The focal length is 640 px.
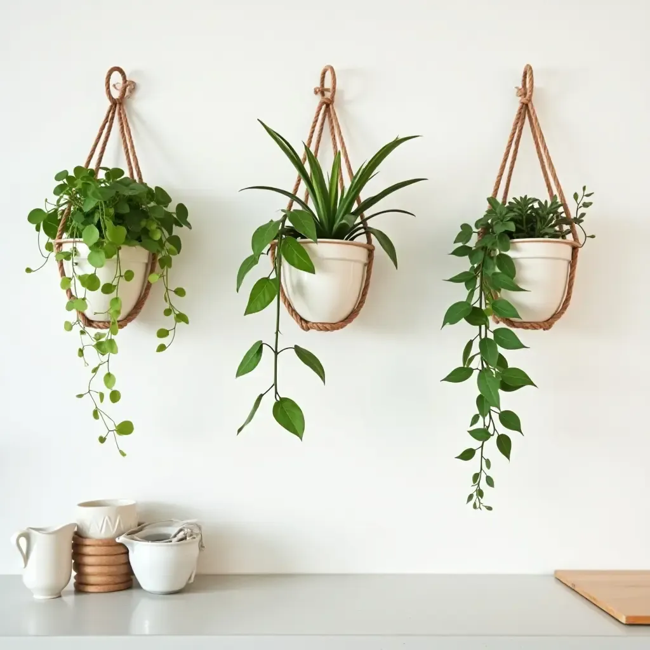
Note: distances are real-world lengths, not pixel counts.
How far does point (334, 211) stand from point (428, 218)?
9.9 inches

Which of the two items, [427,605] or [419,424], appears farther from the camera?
[419,424]

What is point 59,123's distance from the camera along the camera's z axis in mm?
1280

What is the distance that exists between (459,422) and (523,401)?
14 centimetres

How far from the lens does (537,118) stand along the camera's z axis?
129cm

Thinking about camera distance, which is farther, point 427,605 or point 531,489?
point 531,489

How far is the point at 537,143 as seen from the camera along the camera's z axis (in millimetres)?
1273

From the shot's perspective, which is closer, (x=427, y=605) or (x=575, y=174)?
(x=427, y=605)

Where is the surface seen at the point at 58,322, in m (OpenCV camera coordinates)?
(-0.53, -0.01, 1.27)

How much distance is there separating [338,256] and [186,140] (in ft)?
1.45

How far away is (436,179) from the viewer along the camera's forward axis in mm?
1292

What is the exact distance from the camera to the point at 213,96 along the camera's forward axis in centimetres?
129

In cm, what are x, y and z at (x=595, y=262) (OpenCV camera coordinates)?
(55, -13, 129)

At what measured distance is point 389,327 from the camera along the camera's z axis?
4.20 ft

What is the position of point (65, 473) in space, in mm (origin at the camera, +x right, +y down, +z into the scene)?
(-507, 289, 1249)

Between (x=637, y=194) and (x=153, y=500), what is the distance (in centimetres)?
115

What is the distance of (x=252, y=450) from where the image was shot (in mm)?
1257

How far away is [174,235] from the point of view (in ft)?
4.00

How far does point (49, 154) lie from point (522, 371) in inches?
39.6

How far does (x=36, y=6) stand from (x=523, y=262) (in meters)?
1.08

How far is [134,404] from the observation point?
1260 millimetres
